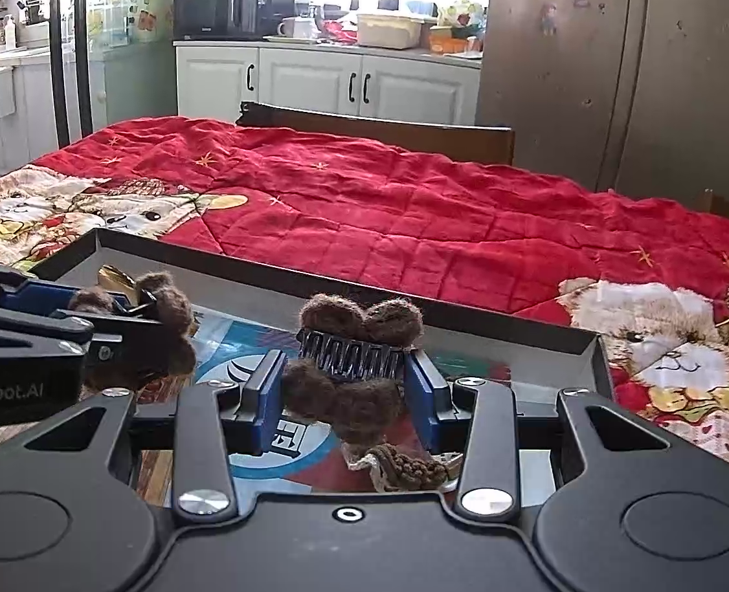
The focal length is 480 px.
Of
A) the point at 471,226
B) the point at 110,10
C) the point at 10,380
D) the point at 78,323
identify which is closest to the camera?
the point at 10,380

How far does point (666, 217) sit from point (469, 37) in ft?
4.805

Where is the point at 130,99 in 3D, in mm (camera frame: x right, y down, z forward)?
(-1071, -875, 1885)

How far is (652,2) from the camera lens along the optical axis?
951 millimetres

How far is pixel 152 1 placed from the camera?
176.4cm

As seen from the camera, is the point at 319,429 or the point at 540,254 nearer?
the point at 319,429

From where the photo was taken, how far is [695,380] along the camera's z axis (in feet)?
0.845

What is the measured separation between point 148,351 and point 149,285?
2.9 cm

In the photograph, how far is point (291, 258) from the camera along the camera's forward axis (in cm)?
35.7

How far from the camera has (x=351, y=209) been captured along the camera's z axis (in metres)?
0.431

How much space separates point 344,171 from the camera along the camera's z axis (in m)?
0.499

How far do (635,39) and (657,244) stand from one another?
38.91 inches

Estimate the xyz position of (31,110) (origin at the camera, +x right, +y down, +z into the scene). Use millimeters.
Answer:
(-1856, -981, 2067)

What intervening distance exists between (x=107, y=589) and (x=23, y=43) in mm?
3893

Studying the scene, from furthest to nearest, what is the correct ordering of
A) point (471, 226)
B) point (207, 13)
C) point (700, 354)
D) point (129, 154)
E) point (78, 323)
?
1. point (207, 13)
2. point (129, 154)
3. point (471, 226)
4. point (700, 354)
5. point (78, 323)

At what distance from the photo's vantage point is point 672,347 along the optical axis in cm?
28.5

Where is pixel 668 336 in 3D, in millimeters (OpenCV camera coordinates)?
(215, 34, 293)

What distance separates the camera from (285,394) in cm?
13.1

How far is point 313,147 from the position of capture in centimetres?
56.3

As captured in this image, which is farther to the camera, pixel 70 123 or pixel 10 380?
pixel 70 123

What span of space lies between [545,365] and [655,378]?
0.089 m

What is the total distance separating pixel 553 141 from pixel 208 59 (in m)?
1.471

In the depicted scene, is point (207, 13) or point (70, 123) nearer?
point (70, 123)
